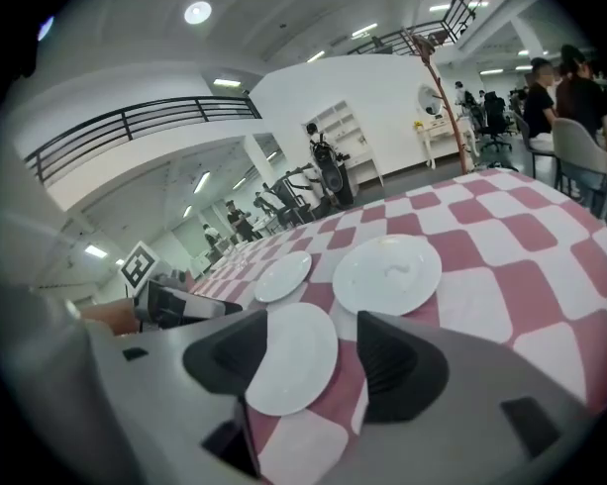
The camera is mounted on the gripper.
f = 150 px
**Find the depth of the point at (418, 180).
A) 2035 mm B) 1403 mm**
A

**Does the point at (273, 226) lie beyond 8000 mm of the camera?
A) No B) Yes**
A

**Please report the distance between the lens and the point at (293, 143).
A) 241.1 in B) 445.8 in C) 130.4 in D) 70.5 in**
C

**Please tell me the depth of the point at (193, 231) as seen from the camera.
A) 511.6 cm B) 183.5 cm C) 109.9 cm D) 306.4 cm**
A

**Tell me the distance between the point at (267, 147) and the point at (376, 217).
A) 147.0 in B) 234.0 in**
B

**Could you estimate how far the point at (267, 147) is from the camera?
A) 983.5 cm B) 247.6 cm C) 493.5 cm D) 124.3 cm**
C

